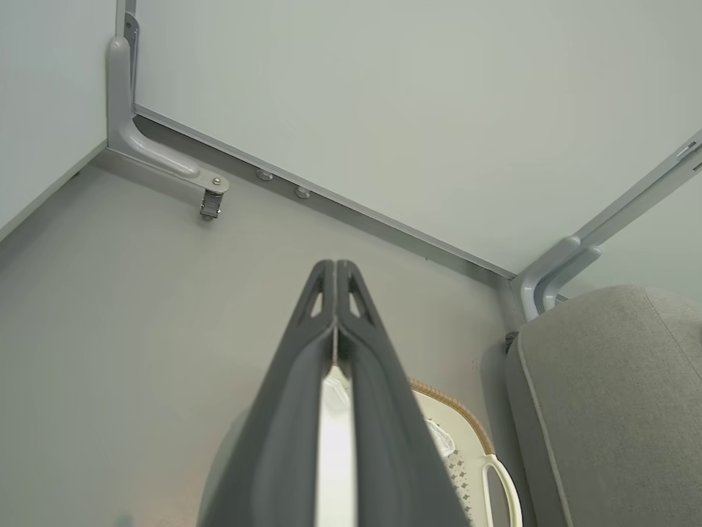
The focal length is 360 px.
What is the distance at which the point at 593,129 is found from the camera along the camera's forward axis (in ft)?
2.250

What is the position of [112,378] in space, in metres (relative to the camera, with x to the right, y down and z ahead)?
(-0.327, 0.157, 0.453)

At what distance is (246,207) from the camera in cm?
79.0

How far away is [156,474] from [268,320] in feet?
0.938

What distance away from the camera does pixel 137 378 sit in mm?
468

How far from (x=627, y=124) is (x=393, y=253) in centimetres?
51.5

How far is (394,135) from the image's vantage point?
720mm

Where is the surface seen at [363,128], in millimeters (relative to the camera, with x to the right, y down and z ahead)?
(23, -265, 714)

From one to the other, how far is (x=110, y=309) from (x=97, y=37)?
39.3 centimetres

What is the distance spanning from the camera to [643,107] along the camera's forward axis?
25.77 inches

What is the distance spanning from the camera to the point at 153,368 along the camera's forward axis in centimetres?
48.6

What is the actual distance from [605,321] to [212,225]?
0.716 metres

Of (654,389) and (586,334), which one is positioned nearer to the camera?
(654,389)

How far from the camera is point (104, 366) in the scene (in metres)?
0.458

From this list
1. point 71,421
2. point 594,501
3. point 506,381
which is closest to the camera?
point 71,421

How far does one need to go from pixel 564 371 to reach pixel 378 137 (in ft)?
1.753

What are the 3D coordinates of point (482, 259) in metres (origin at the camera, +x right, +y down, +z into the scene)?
(0.329, -0.010, 0.918)

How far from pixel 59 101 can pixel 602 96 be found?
2.803 ft

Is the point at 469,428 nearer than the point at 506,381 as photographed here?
Yes

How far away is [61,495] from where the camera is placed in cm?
35.3

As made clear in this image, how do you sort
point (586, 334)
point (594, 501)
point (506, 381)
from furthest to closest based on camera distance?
point (506, 381), point (586, 334), point (594, 501)

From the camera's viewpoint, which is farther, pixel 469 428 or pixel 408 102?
pixel 408 102

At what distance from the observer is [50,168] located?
1.569 ft
